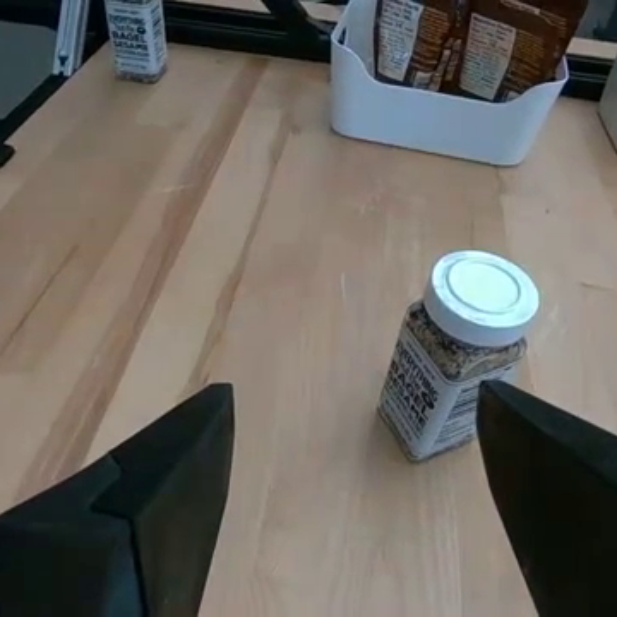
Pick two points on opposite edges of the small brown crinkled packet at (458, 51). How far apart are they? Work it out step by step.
True size ≈ 15.1 cm
Endpoints: (376, 51), (563, 51)
Size in the image = 563 - 376 = 187 px
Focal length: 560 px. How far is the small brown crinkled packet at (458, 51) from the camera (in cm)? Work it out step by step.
Distance from the camera = focal length · true size / size in the image = 560 · 15.1 / 187 = 45.2 cm
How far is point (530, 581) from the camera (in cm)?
8.7
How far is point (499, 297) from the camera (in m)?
0.22
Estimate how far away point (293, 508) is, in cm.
26.7
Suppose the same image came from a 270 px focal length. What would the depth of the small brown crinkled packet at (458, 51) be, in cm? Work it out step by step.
Distance from the camera = focal length · true size / size in the image = 270 · 15.1 / 187 = 21.8 cm
